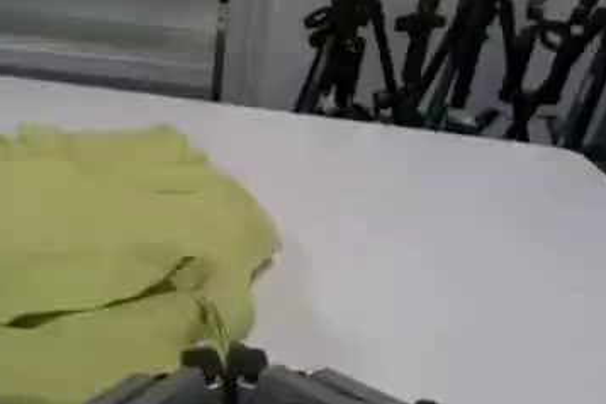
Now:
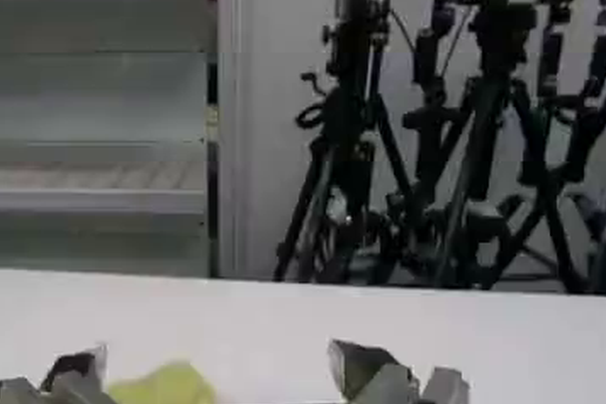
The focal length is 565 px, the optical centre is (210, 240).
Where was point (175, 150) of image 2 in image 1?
[187, 39]
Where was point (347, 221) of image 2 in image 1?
[334, 109]
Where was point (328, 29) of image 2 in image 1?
out of view
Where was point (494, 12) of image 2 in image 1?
out of view
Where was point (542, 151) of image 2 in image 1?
[522, 72]
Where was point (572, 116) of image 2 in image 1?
[558, 42]
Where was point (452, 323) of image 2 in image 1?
[370, 138]
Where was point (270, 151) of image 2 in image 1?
[280, 53]
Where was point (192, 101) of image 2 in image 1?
out of view
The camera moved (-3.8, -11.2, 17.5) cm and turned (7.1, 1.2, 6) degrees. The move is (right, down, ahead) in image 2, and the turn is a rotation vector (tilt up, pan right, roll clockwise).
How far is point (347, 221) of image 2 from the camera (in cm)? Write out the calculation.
In image 1: (334, 109)
Lens distortion: small
Without the rotation = (334, 109) rotated by (-7.1, -1.2, -6) degrees = (309, 170)
Parallax in y = 170 - 221 = -51 px
Pixels from centre = 170 - 240 = -70 px
Depth = (focal length * move down - pixels from centre * move ahead) / parallax = (565 * (-11.2) - (-70) * 17.5) / (-51) = (-6328 - (-1225)) / (-51) = -5103 / (-51) = 100.1 cm
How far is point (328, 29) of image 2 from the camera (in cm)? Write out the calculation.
In image 1: out of view, so can't triangulate
Depth ~ 104.4 cm
